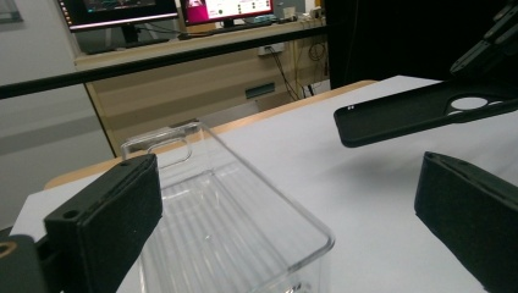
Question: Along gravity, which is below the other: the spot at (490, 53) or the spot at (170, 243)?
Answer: The spot at (170, 243).

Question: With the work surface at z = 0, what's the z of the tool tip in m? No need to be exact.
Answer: 0.13 m.

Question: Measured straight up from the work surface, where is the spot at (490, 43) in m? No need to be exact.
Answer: 0.13 m.

